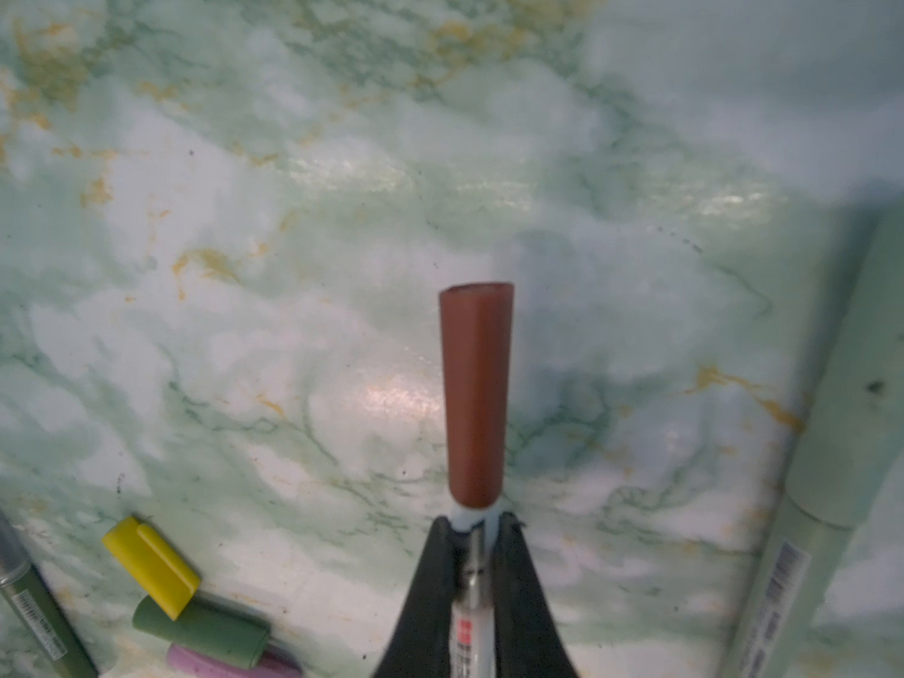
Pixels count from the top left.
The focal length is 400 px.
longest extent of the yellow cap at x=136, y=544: 3.9 centimeters.
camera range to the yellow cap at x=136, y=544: 15.3 centimeters.
